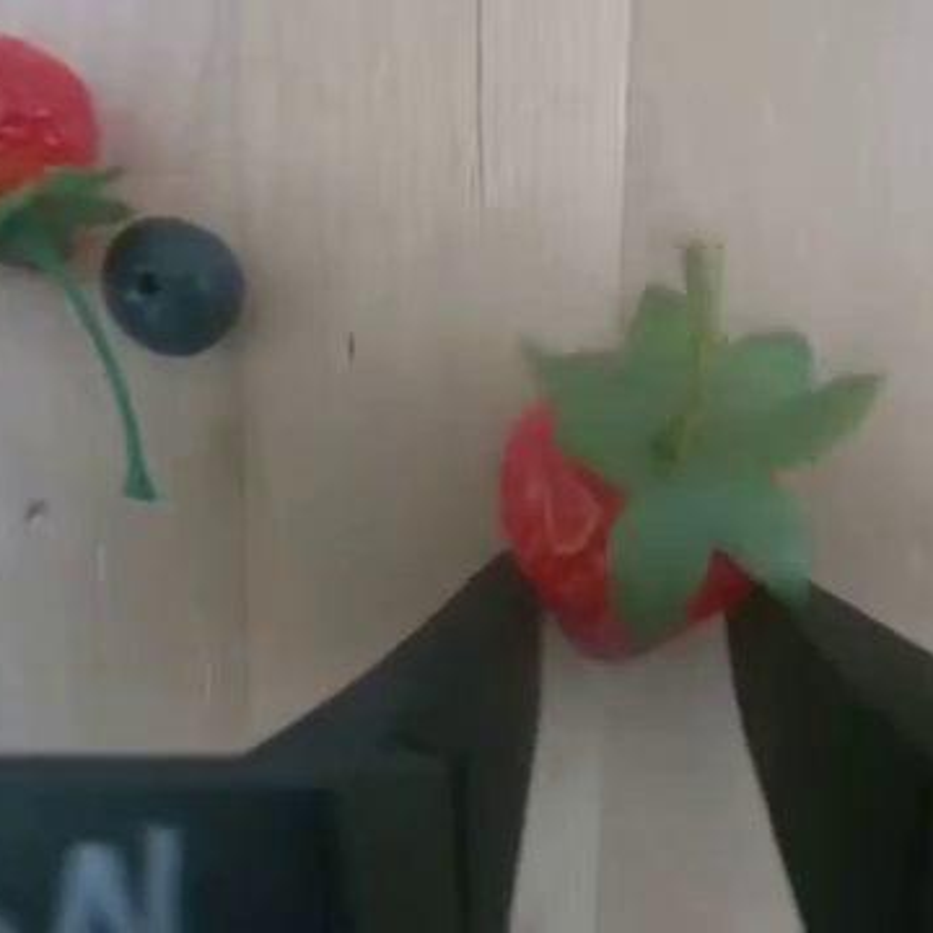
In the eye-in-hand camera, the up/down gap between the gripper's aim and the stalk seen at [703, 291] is 38 mm up.
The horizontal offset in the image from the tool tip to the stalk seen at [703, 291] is 8 mm to the right.
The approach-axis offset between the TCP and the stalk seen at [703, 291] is 14 mm.
